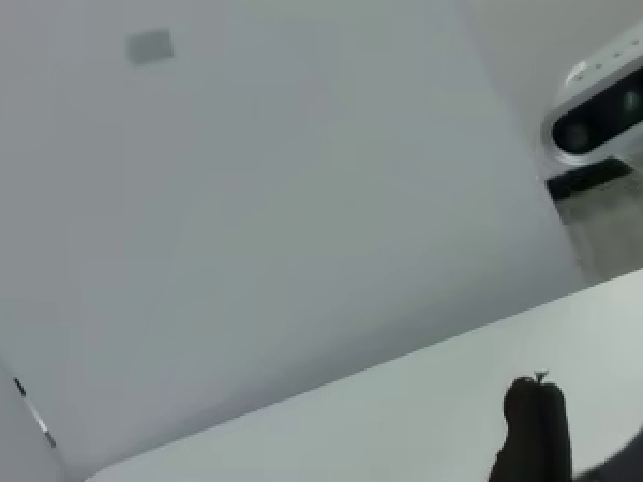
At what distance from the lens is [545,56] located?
2123mm

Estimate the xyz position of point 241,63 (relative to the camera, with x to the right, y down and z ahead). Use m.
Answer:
(-0.054, -0.120, 0.872)

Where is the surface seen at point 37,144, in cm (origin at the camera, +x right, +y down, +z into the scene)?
(-19.7, -6.7, 89.4)

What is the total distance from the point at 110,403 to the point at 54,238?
0.137 meters

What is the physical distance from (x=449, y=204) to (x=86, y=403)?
1.012 ft

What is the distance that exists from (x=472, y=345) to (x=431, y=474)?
14.0 cm

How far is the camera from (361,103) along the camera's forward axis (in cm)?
88.3

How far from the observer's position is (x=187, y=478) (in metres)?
0.893

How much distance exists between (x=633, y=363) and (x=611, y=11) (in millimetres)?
1422

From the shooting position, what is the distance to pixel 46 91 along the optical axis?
34.62 inches

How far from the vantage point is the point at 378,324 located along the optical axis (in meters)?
0.940

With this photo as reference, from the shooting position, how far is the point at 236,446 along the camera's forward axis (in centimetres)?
89.8

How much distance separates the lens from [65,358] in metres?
0.957

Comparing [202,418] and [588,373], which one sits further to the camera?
[202,418]

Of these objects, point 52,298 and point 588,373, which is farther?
point 52,298

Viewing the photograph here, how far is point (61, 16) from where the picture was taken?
85.9 centimetres

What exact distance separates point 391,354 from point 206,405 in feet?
0.469

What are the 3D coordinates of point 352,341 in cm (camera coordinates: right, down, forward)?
(2.2, 7.3, 94.6)

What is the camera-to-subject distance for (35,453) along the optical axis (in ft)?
3.153

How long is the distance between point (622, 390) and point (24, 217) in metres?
0.426
